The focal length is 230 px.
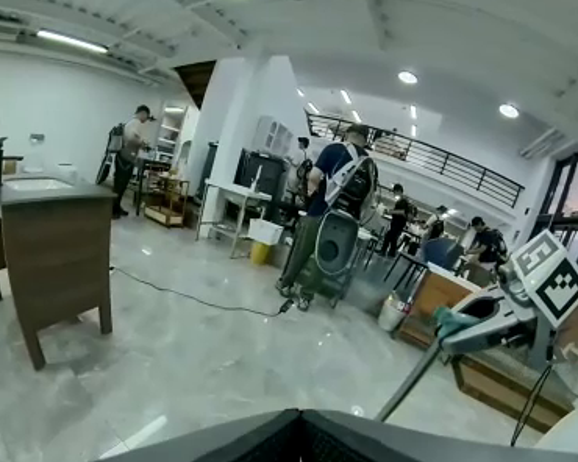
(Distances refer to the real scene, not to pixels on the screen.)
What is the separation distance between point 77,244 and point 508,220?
825.3 cm

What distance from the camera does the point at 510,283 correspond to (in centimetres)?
22.9

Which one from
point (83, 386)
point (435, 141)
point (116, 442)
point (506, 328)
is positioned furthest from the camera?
point (435, 141)

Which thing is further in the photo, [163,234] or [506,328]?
[163,234]

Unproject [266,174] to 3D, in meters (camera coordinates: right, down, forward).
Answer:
(-0.314, -0.805, 3.401)

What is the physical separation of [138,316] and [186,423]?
0.809 metres

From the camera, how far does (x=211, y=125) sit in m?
3.662

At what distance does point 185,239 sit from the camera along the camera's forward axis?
9.649ft

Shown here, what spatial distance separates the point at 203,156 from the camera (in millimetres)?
3722

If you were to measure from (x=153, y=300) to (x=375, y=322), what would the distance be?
205.2 cm

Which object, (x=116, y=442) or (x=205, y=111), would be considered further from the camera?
(x=205, y=111)

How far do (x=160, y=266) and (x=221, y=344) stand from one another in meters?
1.144

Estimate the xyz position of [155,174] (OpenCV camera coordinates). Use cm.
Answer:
(-193.7, -91.1, 333.1)

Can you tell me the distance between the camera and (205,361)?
1.078m

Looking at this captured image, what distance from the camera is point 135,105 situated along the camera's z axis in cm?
471.3

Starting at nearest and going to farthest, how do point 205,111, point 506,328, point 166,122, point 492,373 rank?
point 506,328 < point 492,373 < point 205,111 < point 166,122

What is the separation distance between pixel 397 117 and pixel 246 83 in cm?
494.0

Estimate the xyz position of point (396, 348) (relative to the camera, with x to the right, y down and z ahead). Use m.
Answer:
(0.960, 1.002, 1.782)

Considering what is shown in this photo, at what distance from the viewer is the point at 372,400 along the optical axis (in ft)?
3.616

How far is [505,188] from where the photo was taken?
5418 mm

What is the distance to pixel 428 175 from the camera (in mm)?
6407

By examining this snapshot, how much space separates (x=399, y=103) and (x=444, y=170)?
226.5 cm

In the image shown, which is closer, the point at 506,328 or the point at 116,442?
the point at 506,328
